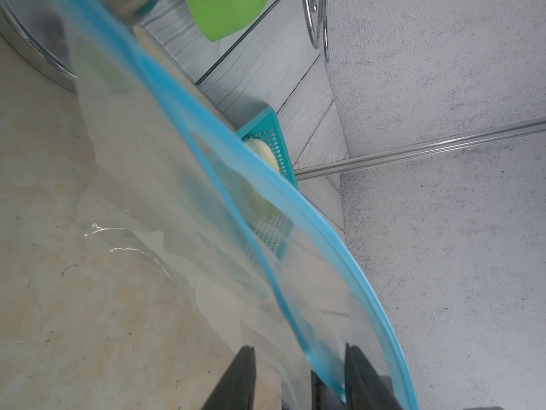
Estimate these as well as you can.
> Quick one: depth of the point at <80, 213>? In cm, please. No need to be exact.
It's roughly 27 cm from the lens.
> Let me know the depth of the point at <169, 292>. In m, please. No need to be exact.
Looks like 0.36 m.
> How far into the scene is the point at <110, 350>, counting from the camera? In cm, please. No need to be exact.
I'd estimate 28 cm.
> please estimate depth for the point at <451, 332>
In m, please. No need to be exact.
It's roughly 0.56 m from the lens.
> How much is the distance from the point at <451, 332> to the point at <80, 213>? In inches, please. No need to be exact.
It's about 32 in.
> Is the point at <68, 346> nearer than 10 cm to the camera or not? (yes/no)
no
